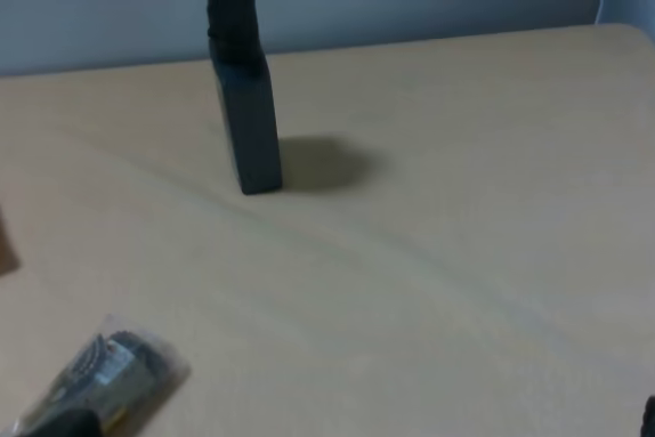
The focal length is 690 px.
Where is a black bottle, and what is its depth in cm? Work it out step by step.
Location: (245, 103)
Endpoints: (220, 100), (272, 89)
Apparent span = sqrt((272 - 220)^2 + (100 - 89)^2) = 53 px
True span: about 3.5 cm
Depth = focal length * true span / apparent span = 690 * 3.5 / 53 = 45.6 cm
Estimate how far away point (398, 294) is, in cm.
47.7
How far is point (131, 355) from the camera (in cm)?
41.6
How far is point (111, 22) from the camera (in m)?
0.650
